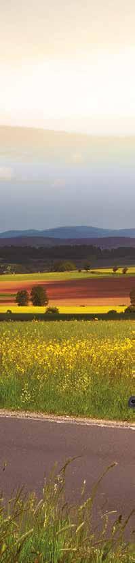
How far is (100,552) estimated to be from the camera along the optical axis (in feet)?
16.6

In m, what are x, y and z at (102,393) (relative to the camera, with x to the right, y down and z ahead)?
(0.60, 1.96, 13.35)

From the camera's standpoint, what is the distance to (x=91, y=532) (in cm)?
661

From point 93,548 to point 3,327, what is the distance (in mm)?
28925

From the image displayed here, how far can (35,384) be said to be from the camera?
1432 cm

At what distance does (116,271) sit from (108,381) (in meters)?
61.7

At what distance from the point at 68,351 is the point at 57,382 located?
3.36m

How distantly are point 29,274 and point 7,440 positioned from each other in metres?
65.4

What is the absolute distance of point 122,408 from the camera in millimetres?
12531

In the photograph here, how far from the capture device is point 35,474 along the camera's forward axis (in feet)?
28.1

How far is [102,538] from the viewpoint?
19.6ft

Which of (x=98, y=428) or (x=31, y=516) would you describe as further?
(x=98, y=428)

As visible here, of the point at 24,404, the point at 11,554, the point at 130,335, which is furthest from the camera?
the point at 130,335

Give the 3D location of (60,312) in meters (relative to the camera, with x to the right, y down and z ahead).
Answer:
(-0.45, 2.09, 51.53)

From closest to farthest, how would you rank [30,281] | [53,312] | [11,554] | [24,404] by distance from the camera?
[11,554]
[24,404]
[53,312]
[30,281]

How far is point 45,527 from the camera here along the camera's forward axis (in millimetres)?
5000

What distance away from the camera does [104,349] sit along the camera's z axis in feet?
56.7

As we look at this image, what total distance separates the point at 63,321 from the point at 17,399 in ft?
87.3

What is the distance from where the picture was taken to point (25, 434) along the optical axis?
422 inches

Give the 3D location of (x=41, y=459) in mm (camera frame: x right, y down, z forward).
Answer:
(-320, 2151, 9305)

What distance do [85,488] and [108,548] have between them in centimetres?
349

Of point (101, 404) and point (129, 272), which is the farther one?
point (129, 272)
